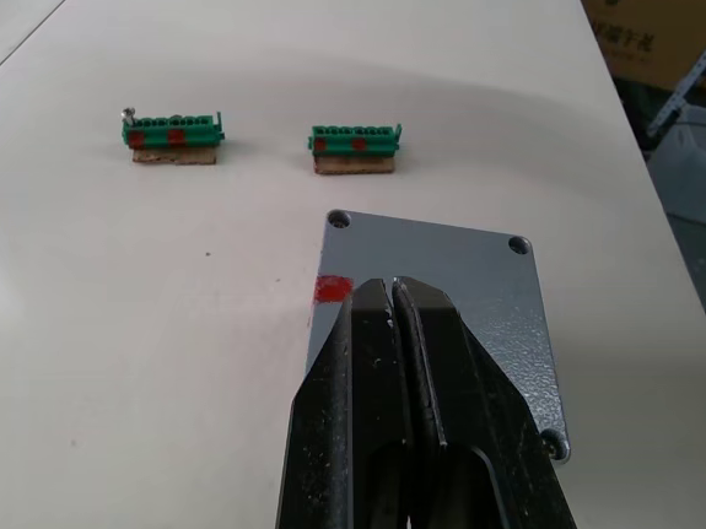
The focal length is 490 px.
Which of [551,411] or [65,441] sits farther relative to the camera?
[65,441]

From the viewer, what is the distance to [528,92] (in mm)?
329

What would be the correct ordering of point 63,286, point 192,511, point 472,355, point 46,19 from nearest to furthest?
point 472,355 < point 192,511 < point 63,286 < point 46,19

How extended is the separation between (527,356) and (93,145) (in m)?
0.231

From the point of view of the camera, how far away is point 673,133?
4.189 feet

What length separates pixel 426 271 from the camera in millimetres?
148

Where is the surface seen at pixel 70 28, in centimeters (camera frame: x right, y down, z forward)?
(-18.3, -15.3, 30.4)

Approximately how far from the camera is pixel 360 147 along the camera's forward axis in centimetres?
25.4

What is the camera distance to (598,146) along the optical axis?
305mm

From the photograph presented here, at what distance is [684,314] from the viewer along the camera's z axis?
0.237 meters

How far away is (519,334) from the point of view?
0.453ft

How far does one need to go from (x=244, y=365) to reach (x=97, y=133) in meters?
0.157

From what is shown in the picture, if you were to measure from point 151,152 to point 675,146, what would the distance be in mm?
1399

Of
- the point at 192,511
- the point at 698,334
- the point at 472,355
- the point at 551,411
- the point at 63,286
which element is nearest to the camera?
the point at 472,355

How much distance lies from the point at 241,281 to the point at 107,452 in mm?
82

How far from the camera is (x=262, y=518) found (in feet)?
0.520

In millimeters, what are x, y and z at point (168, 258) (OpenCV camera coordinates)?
(-81, -3, 213)

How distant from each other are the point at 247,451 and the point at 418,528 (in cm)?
11.7

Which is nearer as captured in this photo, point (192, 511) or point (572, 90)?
point (192, 511)

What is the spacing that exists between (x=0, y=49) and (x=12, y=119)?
0.229 ft

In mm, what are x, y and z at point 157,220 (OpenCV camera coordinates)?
(-91, -21, 224)

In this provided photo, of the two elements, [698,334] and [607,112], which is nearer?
[698,334]

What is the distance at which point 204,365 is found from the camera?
18.6 cm
